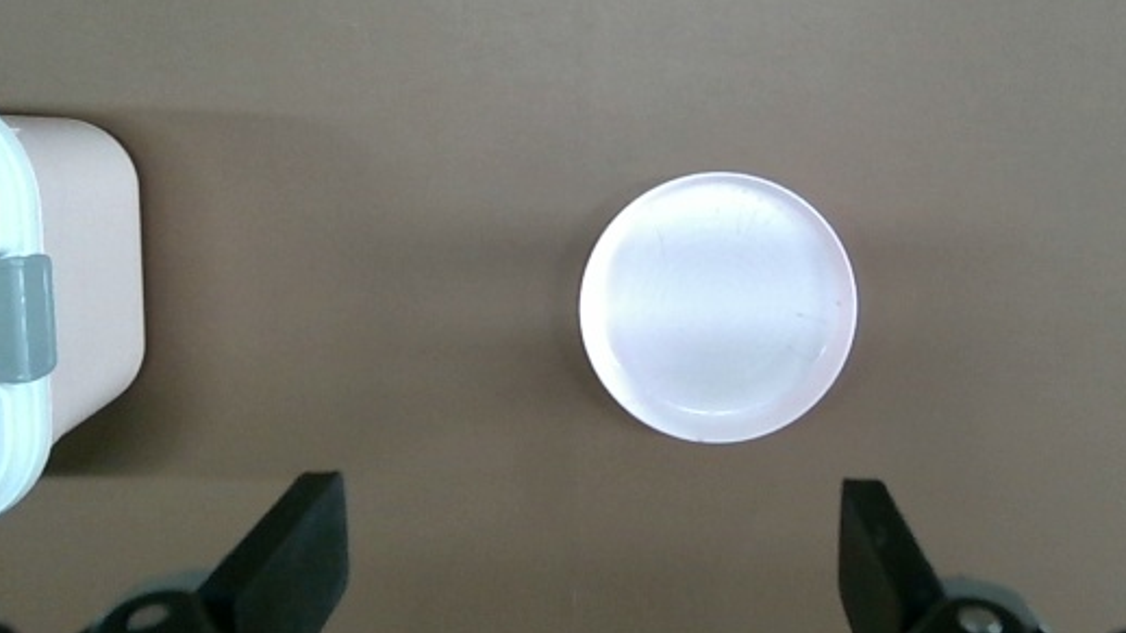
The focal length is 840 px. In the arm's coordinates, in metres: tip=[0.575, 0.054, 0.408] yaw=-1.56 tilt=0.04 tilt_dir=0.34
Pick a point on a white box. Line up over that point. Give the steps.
White box: pixel (1, 320)
Spot straight below the gripper: (642, 231)
Offset right in the picture ≈ -0.316 m
Offset up in the picture ≈ -0.020 m
Picture right, in the arm's axes = (cos(yaw), sin(yaw)) = (cos(-1.56), sin(-1.56)) = (0.011, -1.000)
Picture up, in the arm's axes = (-sin(yaw), cos(yaw)) = (1.000, 0.011)
Move = offset right · picture right + offset up · picture up = -0.316 · (0.011, -1.000) + (-0.020) · (1.000, 0.011) = (-0.023, 0.316) m
New position = tip + move = (0.575, 0.054) + (-0.023, 0.316) = (0.552, 0.370) m
Length of the move = √((-0.023)² + 0.316²) = 0.317 m
Lined up already (within 0.02 m)? 0.317 ≥ 0.02, so no
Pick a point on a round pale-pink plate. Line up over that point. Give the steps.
Round pale-pink plate: pixel (716, 305)
Spot straight below the gripper: (642, 231)
Offset right in the picture ≈ 0.049 m
Offset up in the picture ≈ -0.053 m
Picture right, in the arm's axes = (cos(yaw), sin(yaw)) = (cos(-1.56), sin(-1.56)) = (0.011, -1.000)
Picture up, in the arm's axes = (-sin(yaw), cos(yaw)) = (1.000, 0.011)
Move = offset right · picture right + offset up · picture up = 0.049 · (0.011, -1.000) + (-0.053) · (1.000, 0.011) = (-0.052, -0.050) m
New position = tip + move = (0.575, 0.054) + (-0.052, -0.050) = (0.523, 0.004) m
Length of the move = √((-0.052)² + (-0.050)²) = 0.072 m
Lined up already (within 0.02 m)? 0.072 ≥ 0.02, so no
